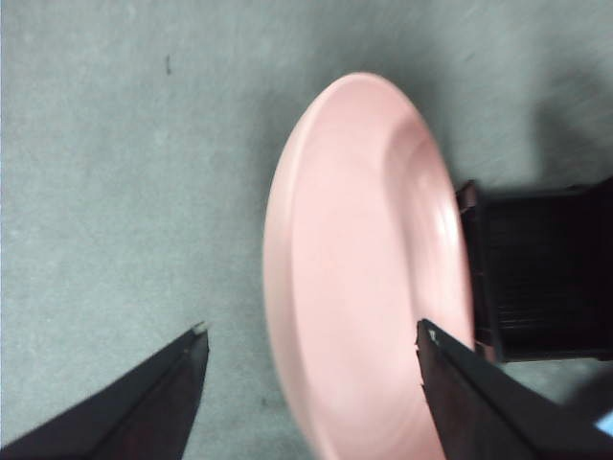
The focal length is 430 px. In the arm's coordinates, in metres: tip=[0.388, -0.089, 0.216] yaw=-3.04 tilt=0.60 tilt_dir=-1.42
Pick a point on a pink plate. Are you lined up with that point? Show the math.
Pink plate: pixel (363, 259)
Going straight down, the gripper lands at: (323, 335)
Offset right in the picture ≈ 0.022 m
Offset up in the picture ≈ 0.043 m
Picture right, in the arm's axes = (cos(yaw), sin(yaw)) = (cos(-3.04), sin(-3.04)) = (-0.995, -0.101)
Picture up, in the arm's axes = (-sin(yaw), cos(yaw)) = (0.101, -0.995)
Move = offset right * picture right + offset up * picture up = 0.022 * (-0.995, -0.101) + 0.043 * (0.101, -0.995) = (-0.018, -0.045) m
Goal = tip + move = (0.388, -0.089) + (-0.018, -0.045) = (0.370, -0.134) m
Length of the move = sqrt((-0.018)^2 + (-0.045)^2) = 0.048 m
Lined up (within 0.02 m)? 0.048 >= 0.02, so no
